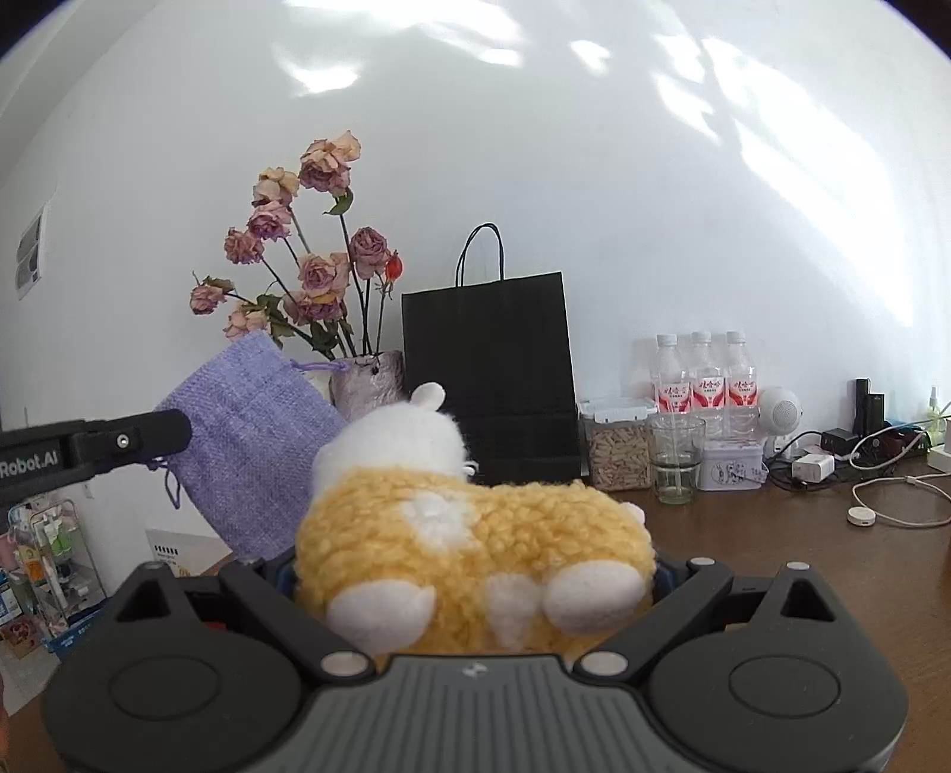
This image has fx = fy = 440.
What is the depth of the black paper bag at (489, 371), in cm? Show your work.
Physical size ≈ 25.3 cm
Endpoints: (403, 383), (571, 360)
Size in pixels = √((571 − 403)² + (383 − 360)²) = 170 px
Distance = focal length × physical size / size in pixels = 440 × 25.3 / 170 = 65.5 cm
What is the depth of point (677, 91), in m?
0.56
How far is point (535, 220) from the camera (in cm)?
67.4
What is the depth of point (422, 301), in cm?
64.9
